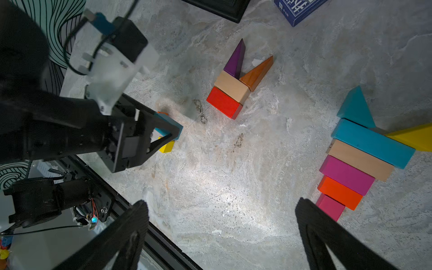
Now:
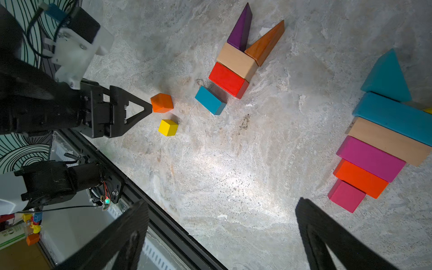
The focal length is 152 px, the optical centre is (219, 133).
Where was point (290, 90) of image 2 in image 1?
[279, 114]
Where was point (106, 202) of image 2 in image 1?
[93, 220]
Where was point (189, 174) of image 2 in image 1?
[184, 190]
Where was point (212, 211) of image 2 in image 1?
[206, 226]
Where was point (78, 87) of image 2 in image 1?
moved
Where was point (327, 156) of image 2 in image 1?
[311, 173]
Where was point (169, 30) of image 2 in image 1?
[169, 54]
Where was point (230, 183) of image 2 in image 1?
[224, 199]
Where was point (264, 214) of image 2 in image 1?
[257, 228]
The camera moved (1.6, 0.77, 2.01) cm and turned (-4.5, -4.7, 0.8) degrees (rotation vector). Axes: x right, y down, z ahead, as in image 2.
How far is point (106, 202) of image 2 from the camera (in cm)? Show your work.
In image 1: (93, 220)
Lens distortion: small, but non-square pixels can throw off triangulation
Estimated depth ≈ 40.2 cm
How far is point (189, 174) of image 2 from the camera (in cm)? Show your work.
In image 1: (184, 190)
Lens distortion: small
Without the rotation = (184, 190) rotated by (4.5, 4.7, -0.8) degrees = (198, 176)
Shift in x = 198 - 189 = 9 px, too small to triangulate
Estimated depth ≈ 31.0 cm
